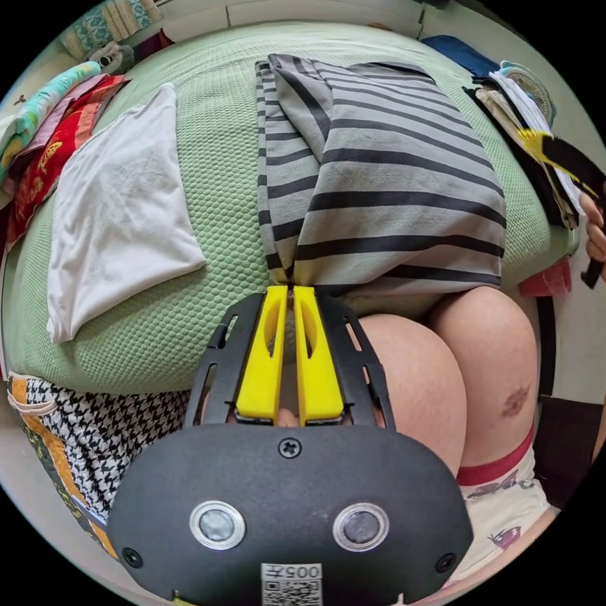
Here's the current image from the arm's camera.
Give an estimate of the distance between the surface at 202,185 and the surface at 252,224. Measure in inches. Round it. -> roughly 3 inches
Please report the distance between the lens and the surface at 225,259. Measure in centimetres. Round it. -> Approximately 19 centimetres.
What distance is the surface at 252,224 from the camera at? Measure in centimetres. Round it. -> Looks like 19 centimetres.
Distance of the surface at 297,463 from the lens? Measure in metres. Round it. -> Close to 0.04 metres.
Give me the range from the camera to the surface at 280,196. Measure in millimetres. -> The camera is 170 millimetres from the surface at 280,196.
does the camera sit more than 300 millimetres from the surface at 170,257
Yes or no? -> no
